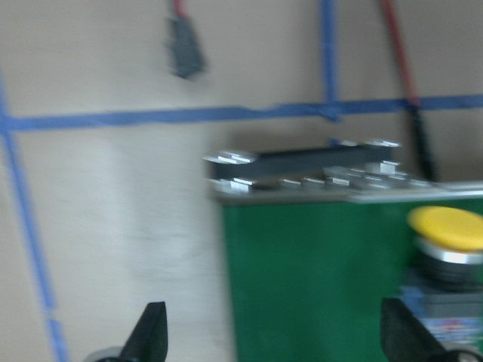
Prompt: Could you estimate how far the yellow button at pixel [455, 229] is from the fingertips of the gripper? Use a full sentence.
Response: The yellow button at pixel [455, 229] sits 12.2 cm from the gripper's fingertips.

